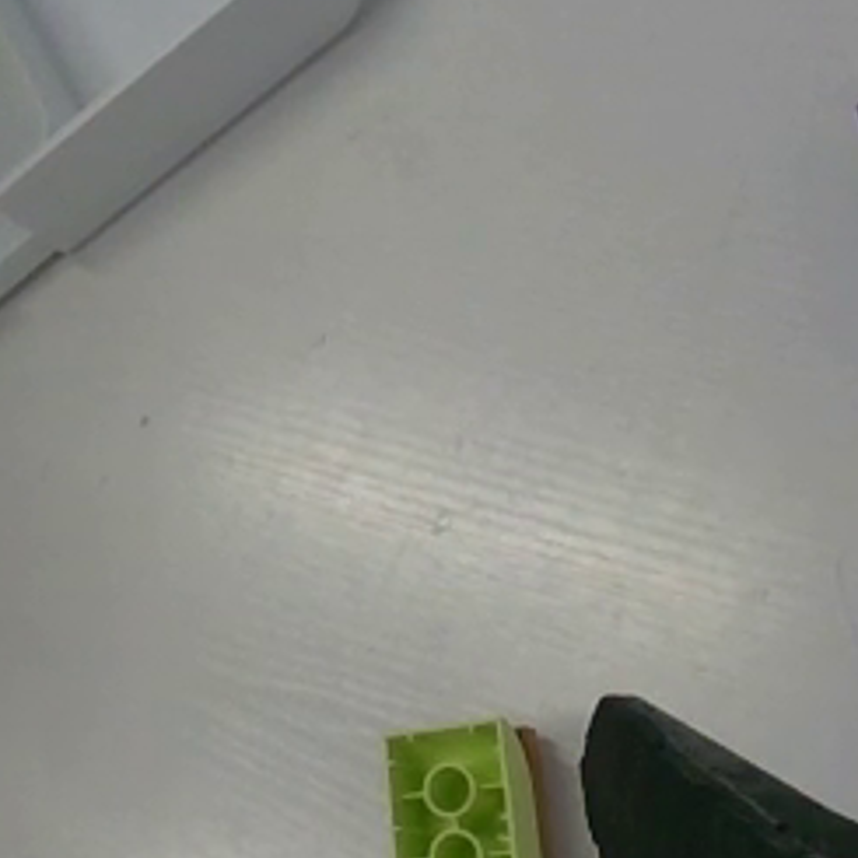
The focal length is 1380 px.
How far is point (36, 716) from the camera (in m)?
0.433
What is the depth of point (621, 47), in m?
0.382
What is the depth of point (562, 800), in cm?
34.6
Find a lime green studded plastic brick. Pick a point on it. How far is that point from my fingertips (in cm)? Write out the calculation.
Where the fingertips would meet: at (184, 724), depth: about 14.9 cm
Lime green studded plastic brick: at (467, 831), depth: about 32.7 cm
Forward = object depth - fingertip depth = 32.7 - 14.9 = 17.8 cm
Right of the fingertips: about 6.1 cm
Down from the fingertips: about 4.8 cm
Total distance = sqrt(forward^2 + right^2 + down^2) = sqrt(17.8^2 + 6.1^2 + 4.8^2) = 19.4 cm
